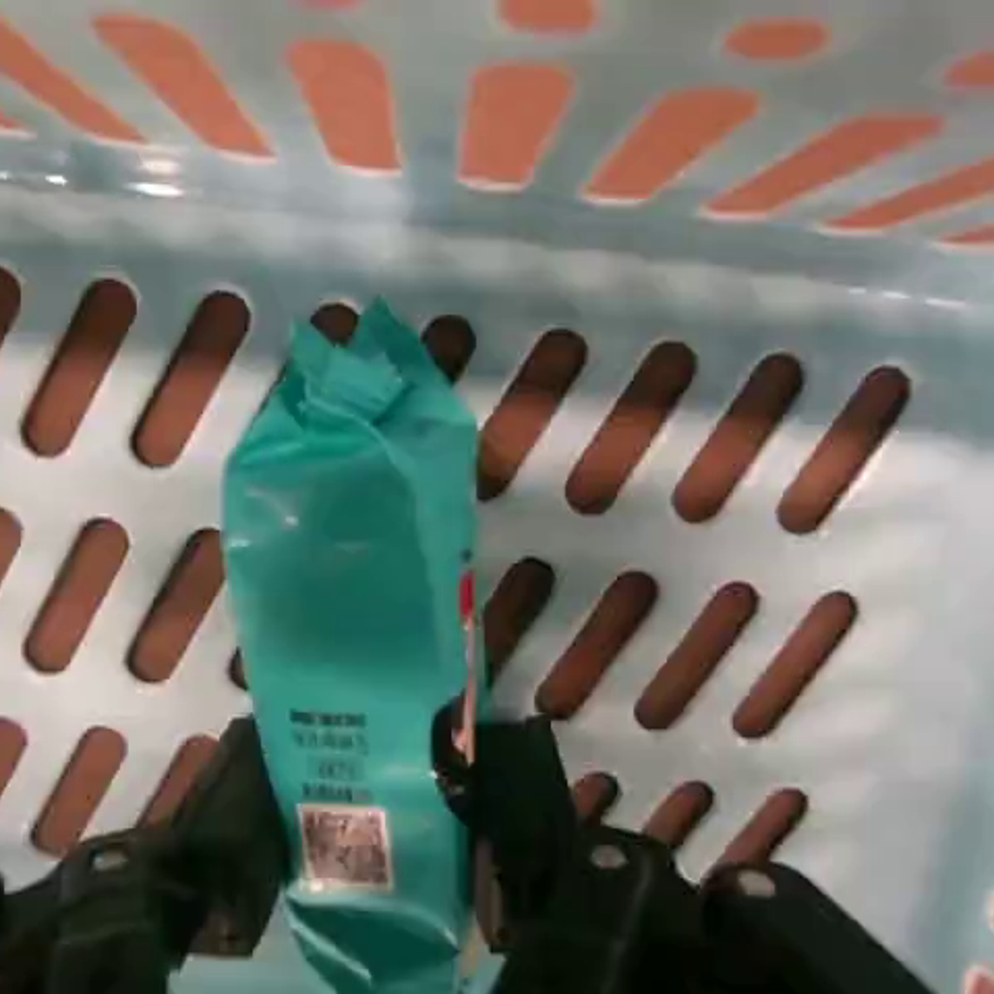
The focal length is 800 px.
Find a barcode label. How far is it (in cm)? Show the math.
Position in the image: (344, 839)
Opposite edges: (303, 844), (390, 849)
Apparent span = √((390 - 303)² + (849 - 844)²) = 87 px
Real span ≈ 1.3 cm
Distance from the camera = focal length · real span / apparent span = 800 · 1.3 / 87 = 12.0 cm
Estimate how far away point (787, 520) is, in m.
0.165
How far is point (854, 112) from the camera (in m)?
0.080
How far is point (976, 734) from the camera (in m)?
0.172
